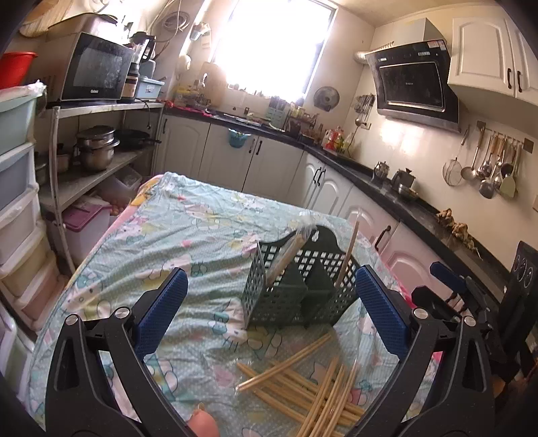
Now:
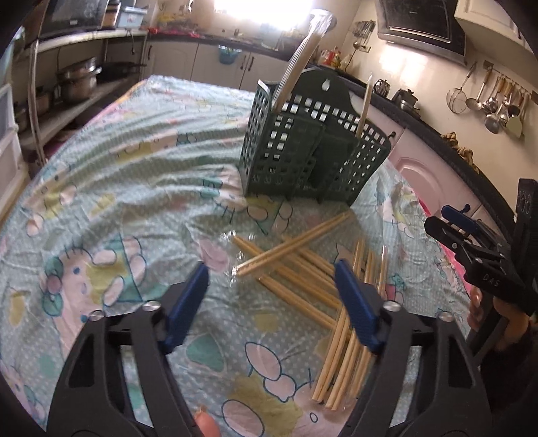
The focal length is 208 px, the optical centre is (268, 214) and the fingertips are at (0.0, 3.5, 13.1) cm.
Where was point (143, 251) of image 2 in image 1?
[174, 370]
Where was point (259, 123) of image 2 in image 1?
[256, 289]
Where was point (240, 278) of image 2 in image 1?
[240, 392]
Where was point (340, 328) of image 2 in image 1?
[307, 421]
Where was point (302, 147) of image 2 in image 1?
[290, 300]
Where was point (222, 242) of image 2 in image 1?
[229, 366]
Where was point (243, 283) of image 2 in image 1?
[243, 394]
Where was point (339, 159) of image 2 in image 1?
[321, 302]
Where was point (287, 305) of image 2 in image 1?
[271, 407]
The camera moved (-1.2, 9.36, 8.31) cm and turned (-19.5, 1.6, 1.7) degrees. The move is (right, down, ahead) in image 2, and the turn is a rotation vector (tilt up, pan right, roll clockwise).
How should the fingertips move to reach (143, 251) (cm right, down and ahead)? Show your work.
Match in image 1: (174, 370)
Lens distortion: too large to triangulate
Depth ≈ 15.2 cm
Right of the camera ≈ -10.6 cm
Down from the camera ≈ 3.2 cm
From the fingertips = (right, down, depth) − fingertips = (-10.6, 3.2, 15.2) − (0.0, 3.5, 13.1) = (-10.6, -0.3, 2.1) cm
Is that point where the fingertips would close? no
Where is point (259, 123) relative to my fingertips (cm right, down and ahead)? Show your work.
Match in image 1: (256, 289)
Lens distortion: too large to triangulate
Depth ≈ 19.8 cm
Right of the camera ≈ -0.9 cm
Down from the camera ≈ -9.3 cm
From the fingertips = (right, down, depth) − fingertips = (-0.9, -9.3, 19.8) − (0.0, 3.5, 13.1) = (-0.9, -12.8, 6.7) cm
Is that point where the fingertips would close? no
